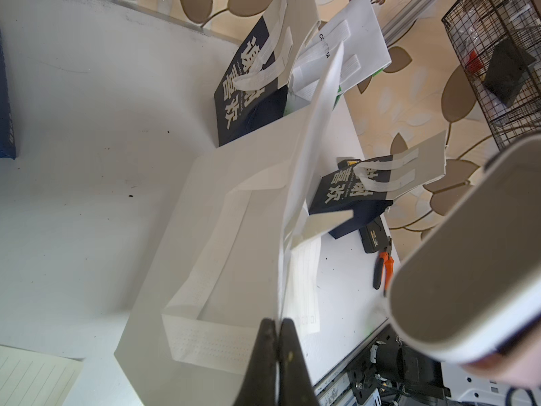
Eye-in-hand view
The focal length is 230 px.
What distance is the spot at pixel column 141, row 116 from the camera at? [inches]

14.8 inches.

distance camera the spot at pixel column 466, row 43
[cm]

45.6 centimetres.

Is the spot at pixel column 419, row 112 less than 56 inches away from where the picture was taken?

Yes.

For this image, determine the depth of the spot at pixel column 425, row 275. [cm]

6.4 centimetres.

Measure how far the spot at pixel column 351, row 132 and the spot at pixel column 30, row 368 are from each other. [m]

0.794 metres.

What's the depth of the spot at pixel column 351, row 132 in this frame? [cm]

72.3 centimetres.

